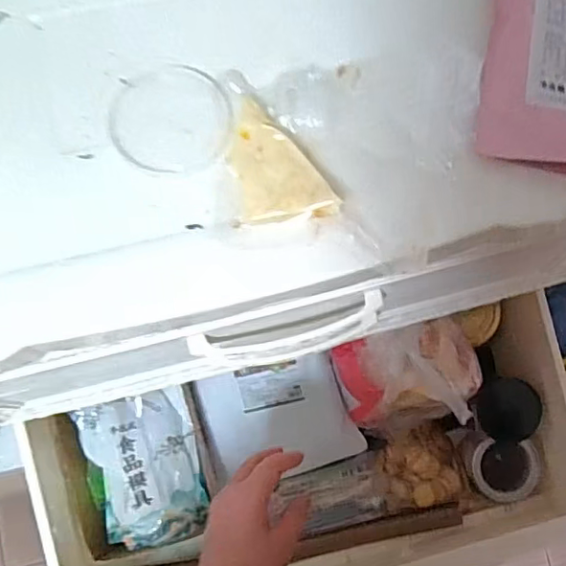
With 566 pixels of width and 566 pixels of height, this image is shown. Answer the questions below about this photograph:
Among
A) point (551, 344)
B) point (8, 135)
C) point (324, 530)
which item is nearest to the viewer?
point (8, 135)

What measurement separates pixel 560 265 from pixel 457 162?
8.72 inches

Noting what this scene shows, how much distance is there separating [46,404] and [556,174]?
1.491ft

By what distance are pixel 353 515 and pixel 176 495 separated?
227 millimetres

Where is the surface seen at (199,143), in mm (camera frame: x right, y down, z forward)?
(-46, -80, 366)

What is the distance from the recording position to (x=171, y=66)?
382 millimetres

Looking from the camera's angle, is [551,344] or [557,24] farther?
[551,344]

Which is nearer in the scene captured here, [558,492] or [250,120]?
[250,120]

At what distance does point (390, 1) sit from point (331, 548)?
0.580 m

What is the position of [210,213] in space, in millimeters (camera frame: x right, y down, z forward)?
(-39, -38, 351)

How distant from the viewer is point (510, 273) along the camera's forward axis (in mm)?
495

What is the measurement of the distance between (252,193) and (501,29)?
0.187m

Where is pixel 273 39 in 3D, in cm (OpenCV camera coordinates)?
(-0.2, -14.6, 37.9)

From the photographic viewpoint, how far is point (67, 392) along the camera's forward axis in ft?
1.698

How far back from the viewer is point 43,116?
38.1cm

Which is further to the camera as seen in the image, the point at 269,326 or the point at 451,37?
the point at 269,326

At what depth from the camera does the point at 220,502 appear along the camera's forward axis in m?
0.412

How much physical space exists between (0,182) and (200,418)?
33.9cm

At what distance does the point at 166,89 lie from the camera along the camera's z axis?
1.241 feet

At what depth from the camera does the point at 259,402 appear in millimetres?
616

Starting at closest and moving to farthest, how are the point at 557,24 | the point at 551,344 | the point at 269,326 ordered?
the point at 557,24 → the point at 269,326 → the point at 551,344

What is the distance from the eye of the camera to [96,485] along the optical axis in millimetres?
622

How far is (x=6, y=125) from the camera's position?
0.382 meters
